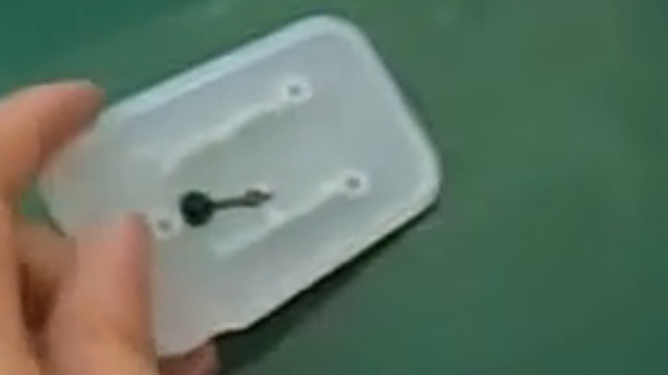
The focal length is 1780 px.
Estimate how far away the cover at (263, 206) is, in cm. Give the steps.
Edges: (64, 232), (365, 33)
True span ~ 6.7 cm
Apparent span = sqrt((365 - 64)**2 + (232 - 33)**2) = 361 px
Distance = focal length * true span / apparent span = 1780 * 6.7 / 361 = 33.0 cm
